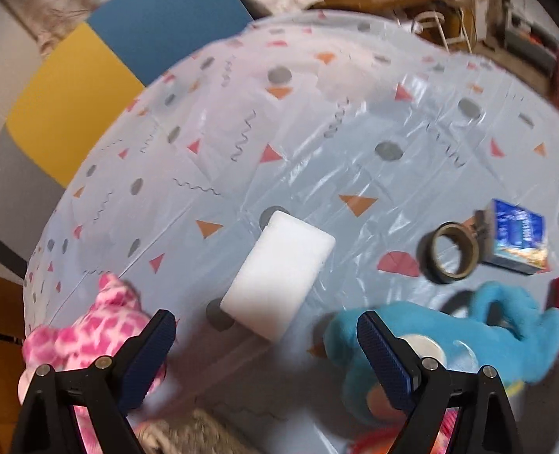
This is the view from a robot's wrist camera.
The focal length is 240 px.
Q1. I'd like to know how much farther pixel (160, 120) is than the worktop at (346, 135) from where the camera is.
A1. 12.1 cm

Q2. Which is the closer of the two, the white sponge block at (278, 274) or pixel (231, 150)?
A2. the white sponge block at (278, 274)

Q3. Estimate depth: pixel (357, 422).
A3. 12.8 cm

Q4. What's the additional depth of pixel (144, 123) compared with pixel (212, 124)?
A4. 8.1 cm

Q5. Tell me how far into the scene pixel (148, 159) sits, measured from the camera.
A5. 32.5 cm

